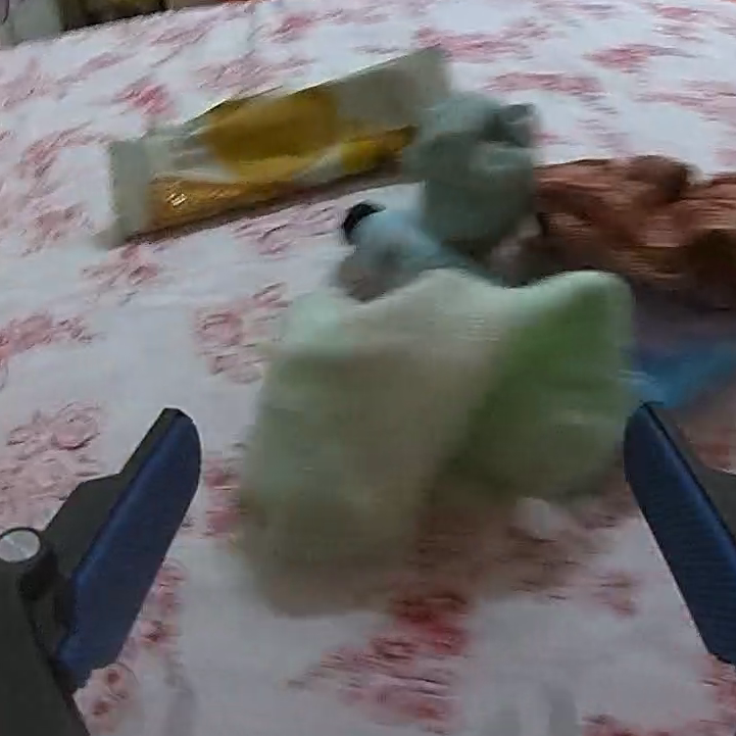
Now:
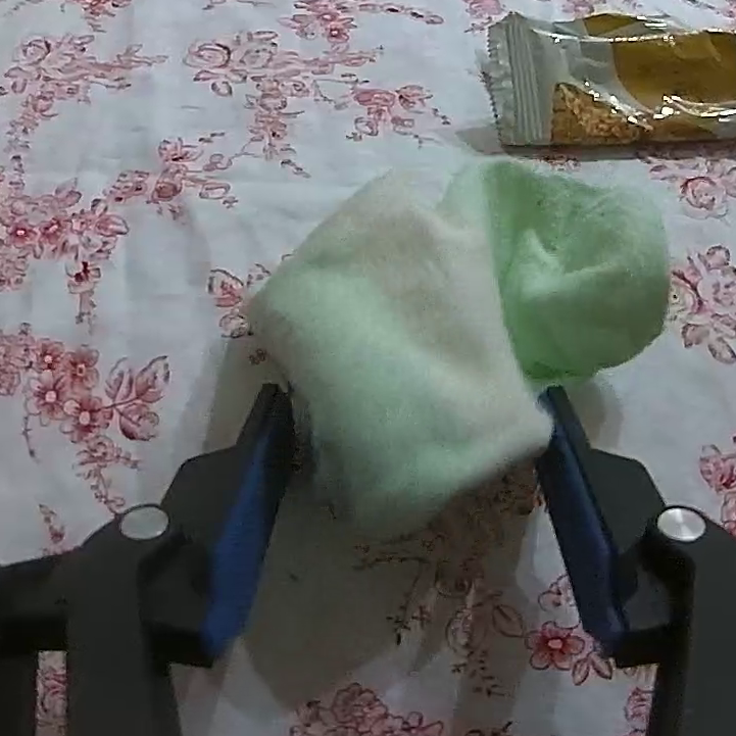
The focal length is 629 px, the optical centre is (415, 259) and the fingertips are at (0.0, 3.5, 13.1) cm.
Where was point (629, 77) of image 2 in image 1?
[229, 153]
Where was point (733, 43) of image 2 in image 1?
[323, 94]
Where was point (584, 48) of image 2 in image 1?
[182, 144]
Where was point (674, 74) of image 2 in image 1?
[264, 142]
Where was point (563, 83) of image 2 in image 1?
[160, 177]
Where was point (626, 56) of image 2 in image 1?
[223, 137]
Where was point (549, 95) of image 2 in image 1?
[147, 190]
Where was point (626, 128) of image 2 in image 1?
[215, 200]
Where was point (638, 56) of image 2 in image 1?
[234, 133]
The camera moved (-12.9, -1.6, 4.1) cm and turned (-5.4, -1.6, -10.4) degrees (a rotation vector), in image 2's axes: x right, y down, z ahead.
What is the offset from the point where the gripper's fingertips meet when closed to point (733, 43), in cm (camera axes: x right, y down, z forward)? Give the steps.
Same point in image 1: (323, 94)
Lens distortion: too large to triangulate
Depth by eye ≈ 19.6 cm
Right of the camera ≈ 11.5 cm
Down from the camera ≈ -7.8 cm
Offset = (right, down, depth) - fingertips = (11.5, -7.8, 19.6) - (0.0, 3.5, 13.1) = (11.5, -11.3, 6.5) cm
Between the fingers? no
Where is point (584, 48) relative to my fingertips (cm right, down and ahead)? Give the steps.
Same point in image 1: (182, 144)
Lens distortion: too large to triangulate
Depth by eye ≈ 19.1 cm
Right of the camera ≈ 5.5 cm
Down from the camera ≈ -6.8 cm
Offset = (right, down, depth) - fingertips = (5.5, -6.8, 19.1) - (0.0, 3.5, 13.1) = (5.5, -10.3, 6.0) cm
Between the fingers? no
